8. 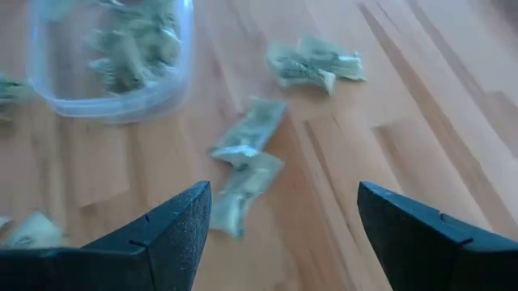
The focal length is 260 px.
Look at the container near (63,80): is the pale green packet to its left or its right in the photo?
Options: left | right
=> right
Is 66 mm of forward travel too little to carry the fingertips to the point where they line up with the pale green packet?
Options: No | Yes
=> Yes
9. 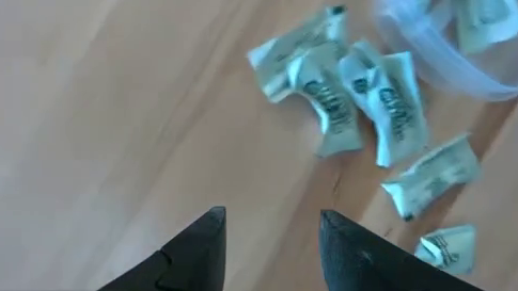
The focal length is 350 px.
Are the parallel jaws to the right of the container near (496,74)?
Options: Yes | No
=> No
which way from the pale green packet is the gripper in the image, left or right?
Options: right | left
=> left
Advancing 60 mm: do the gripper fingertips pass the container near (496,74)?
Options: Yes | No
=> No
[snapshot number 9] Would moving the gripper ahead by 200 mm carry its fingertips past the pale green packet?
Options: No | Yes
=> Yes
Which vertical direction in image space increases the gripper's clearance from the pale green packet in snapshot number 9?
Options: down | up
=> down
